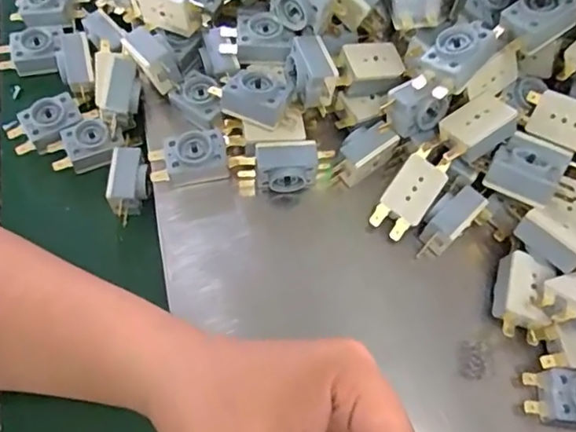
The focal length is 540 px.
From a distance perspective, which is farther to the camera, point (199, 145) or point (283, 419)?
point (199, 145)

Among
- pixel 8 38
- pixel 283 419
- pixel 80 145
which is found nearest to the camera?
pixel 283 419

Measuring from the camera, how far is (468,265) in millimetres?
333

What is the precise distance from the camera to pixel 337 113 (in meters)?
0.35

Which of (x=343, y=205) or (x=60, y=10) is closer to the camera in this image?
(x=343, y=205)

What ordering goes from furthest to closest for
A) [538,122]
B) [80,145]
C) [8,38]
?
[8,38]
[80,145]
[538,122]

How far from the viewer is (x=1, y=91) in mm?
392

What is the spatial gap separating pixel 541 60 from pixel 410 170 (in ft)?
0.39

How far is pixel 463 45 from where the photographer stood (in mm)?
306

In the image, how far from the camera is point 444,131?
1.061ft

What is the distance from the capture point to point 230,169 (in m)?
0.34

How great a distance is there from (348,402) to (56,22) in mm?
349

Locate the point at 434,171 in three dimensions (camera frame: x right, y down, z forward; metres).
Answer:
(0.088, -0.027, 0.325)

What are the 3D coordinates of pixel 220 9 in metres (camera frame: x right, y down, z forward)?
(-0.046, -0.140, 0.368)

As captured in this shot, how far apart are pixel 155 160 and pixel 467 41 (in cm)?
19.8

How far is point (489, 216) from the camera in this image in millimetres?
336

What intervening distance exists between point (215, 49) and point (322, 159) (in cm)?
10.0

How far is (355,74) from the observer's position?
329 millimetres

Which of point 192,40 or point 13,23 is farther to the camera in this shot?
point 13,23

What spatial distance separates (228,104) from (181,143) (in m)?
0.04

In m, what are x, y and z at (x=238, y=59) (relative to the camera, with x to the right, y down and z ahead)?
(-0.032, -0.102, 0.352)

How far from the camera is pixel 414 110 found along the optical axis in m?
0.32

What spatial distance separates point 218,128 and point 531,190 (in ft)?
0.62
